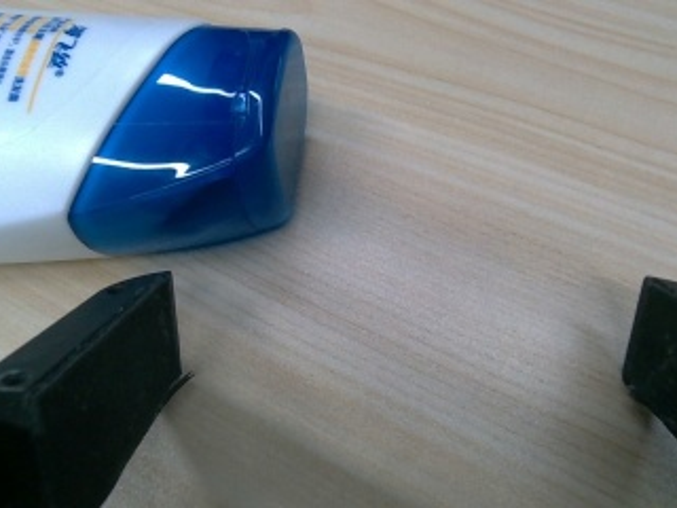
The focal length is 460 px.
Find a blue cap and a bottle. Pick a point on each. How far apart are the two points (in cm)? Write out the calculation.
Blue cap: at (189, 185), depth ≈ 8.7 cm
Bottle: at (106, 128), depth ≈ 8.5 cm
Gap across the image ≈ 1.8 cm
Depth gap = 8.7 − 8.5 = 0.2 cm
Total distance = √(gap across the image² + depth gap²) = √(1.8² + 0.2²) = 1.8 cm
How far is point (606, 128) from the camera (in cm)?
12.7
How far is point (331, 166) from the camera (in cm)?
12.1
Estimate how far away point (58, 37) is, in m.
0.090
